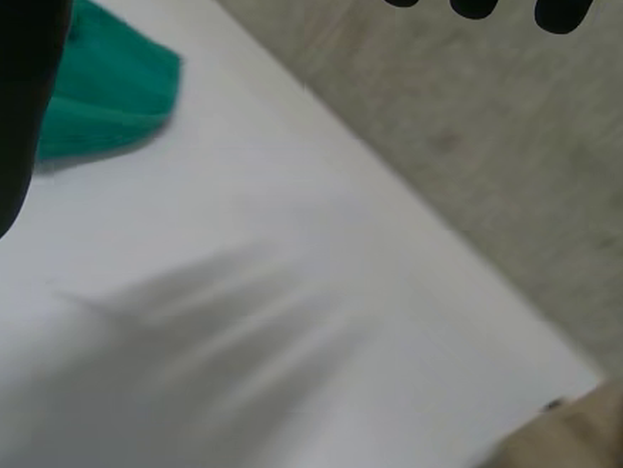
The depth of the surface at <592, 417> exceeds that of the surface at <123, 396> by 9 cm.
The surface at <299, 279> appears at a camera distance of 35 cm.
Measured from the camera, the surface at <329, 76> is 71 cm away.
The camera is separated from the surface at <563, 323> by 64 cm.
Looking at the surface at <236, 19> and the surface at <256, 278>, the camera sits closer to the surface at <256, 278>.
